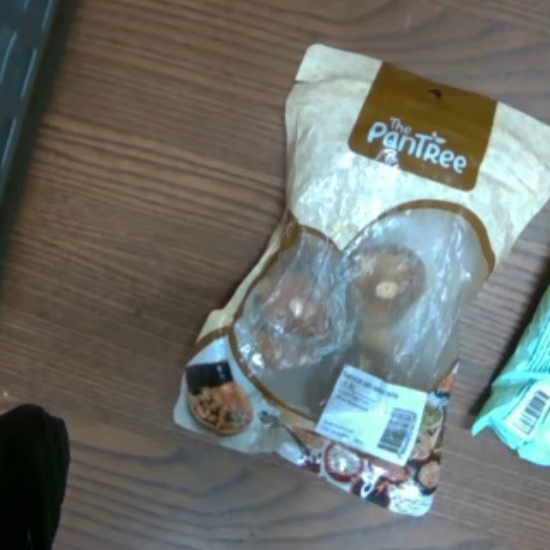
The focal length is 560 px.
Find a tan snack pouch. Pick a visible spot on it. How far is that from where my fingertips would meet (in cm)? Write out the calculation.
Where the fingertips would meet: pixel (321, 439), depth ≈ 9.5 cm
Tan snack pouch: pixel (421, 165), depth ≈ 28.7 cm
Forward = object depth − fingertip depth = 28.7 − 9.5 = 19.2 cm
Right of the fingertips ≈ 5.0 cm
Down from the fingertips ≈ -7.3 cm
Total distance = √(forward² + right² + down²) = √(19.2² + 5.0² + (-7.3)²) = 21.1 cm
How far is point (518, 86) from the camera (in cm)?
32.0
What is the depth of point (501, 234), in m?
0.292
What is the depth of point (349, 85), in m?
0.306
